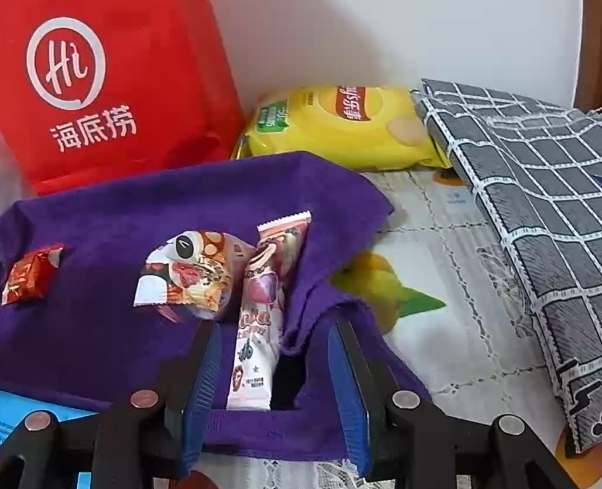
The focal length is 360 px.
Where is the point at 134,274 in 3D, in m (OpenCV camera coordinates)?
(-0.125, 0.023, 0.252)

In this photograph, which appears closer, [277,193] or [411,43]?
[277,193]

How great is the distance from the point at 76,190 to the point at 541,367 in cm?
39.4

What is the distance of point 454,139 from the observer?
0.777 feet

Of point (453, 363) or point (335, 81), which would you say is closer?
point (453, 363)

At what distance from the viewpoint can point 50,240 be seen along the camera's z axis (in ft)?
0.975

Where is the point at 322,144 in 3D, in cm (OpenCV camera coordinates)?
(1.9, -8.1, 28.8)

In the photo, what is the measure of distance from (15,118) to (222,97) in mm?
204

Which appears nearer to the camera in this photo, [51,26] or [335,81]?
[51,26]

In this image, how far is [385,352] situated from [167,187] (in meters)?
0.220

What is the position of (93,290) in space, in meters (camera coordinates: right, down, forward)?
(-0.160, 0.036, 0.246)

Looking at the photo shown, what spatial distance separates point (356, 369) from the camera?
0.090 metres

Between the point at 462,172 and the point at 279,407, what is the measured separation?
0.189m

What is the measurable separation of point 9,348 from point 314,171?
28.3 centimetres

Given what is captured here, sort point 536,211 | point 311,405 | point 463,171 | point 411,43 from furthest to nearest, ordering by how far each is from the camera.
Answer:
point 411,43 > point 463,171 > point 536,211 > point 311,405

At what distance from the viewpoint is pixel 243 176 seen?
283 mm

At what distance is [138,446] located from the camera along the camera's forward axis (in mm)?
59

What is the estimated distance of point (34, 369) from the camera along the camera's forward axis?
195 mm

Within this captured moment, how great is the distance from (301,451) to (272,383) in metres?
0.037

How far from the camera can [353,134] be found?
11.48 inches

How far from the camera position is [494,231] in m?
0.198

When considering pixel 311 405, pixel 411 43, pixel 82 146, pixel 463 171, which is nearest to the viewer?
pixel 311 405

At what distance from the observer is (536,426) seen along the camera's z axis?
0.139 metres
